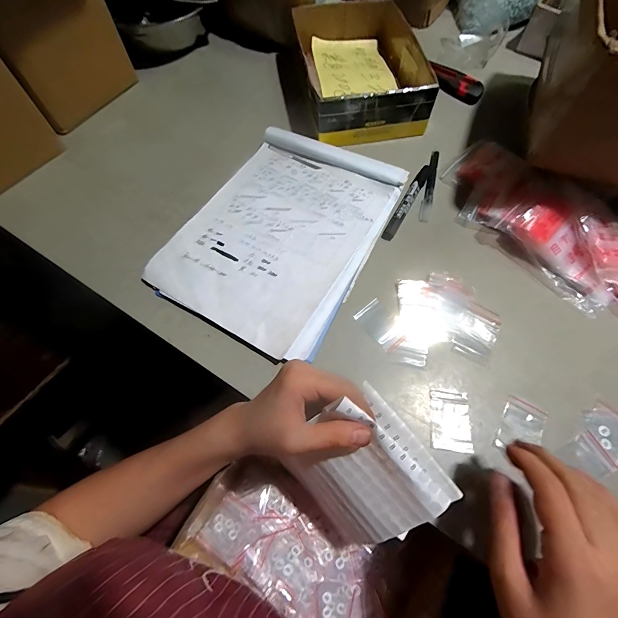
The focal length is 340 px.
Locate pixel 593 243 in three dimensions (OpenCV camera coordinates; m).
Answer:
(0.332, -0.076, 0.395)

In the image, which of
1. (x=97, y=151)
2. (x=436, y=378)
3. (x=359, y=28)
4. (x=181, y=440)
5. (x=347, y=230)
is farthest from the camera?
(x=359, y=28)

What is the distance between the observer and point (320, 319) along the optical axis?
0.39 meters

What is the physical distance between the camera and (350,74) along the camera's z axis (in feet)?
1.84

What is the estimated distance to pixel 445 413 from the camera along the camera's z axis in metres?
0.35

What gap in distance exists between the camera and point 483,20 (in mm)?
623

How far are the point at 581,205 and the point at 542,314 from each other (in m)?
0.15

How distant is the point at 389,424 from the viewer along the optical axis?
0.982 ft

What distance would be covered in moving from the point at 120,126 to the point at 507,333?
24.69 inches

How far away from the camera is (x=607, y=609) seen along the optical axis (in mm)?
198

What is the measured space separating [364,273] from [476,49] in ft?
1.72

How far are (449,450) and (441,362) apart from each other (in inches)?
3.57

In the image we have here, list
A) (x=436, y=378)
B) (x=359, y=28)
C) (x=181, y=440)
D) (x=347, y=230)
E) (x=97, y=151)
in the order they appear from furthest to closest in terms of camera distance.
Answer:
(x=359, y=28) → (x=97, y=151) → (x=347, y=230) → (x=436, y=378) → (x=181, y=440)

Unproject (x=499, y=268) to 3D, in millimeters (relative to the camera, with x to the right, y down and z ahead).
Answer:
(241, -52, 430)

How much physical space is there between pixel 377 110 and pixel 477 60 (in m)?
0.29

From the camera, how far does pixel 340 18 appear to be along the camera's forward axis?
0.59 m

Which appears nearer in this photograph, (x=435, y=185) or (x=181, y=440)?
(x=181, y=440)

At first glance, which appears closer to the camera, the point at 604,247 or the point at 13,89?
the point at 604,247

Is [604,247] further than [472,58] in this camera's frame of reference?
No

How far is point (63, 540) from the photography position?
12.00 inches

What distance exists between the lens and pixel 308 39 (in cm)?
59.1

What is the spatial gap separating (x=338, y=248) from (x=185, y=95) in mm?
418

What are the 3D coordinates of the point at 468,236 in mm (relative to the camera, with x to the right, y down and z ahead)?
(213, -96, 452)
